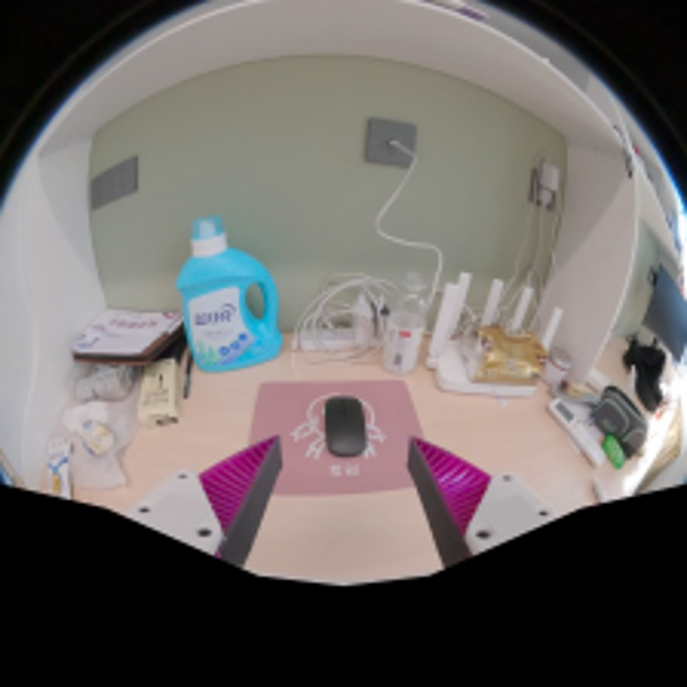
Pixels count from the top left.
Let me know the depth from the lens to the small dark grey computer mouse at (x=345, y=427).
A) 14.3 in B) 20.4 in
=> A)
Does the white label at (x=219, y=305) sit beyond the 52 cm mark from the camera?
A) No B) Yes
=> A)
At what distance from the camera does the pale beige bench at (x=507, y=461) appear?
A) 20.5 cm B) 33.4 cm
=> B)
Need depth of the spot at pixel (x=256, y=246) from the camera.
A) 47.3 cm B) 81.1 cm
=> A)
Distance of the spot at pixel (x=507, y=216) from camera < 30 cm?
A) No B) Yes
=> A)
